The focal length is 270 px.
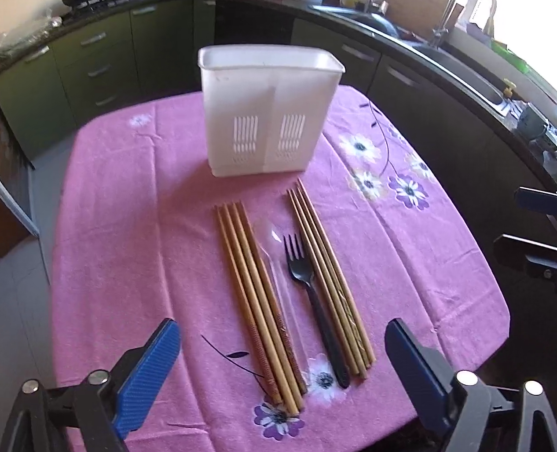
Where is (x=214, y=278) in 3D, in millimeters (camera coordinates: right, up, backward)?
(-65, -53, -268)

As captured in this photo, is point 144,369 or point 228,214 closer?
point 144,369

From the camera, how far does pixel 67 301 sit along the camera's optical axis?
225 mm

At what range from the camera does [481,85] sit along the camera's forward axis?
2.423 ft

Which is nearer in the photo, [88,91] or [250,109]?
[250,109]

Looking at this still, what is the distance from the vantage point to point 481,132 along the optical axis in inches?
21.73

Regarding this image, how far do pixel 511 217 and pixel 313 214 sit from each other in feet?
2.241

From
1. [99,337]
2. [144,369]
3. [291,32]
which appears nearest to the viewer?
[144,369]

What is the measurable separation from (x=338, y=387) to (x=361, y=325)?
6.8 cm

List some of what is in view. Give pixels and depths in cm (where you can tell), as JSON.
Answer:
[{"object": "black plastic fork", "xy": [312, 300], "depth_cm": 26.6}, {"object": "clear plastic utensil", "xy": [279, 278]}]

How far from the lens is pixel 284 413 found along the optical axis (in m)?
0.203

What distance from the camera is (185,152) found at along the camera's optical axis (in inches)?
14.30

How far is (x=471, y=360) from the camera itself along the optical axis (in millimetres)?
243

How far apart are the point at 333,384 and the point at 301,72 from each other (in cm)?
30.1

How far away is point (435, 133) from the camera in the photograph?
0.680 m

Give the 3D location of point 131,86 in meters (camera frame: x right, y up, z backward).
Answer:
(-0.929, 0.913, -1.380)

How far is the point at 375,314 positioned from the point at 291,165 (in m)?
0.213

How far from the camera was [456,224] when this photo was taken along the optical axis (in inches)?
14.19
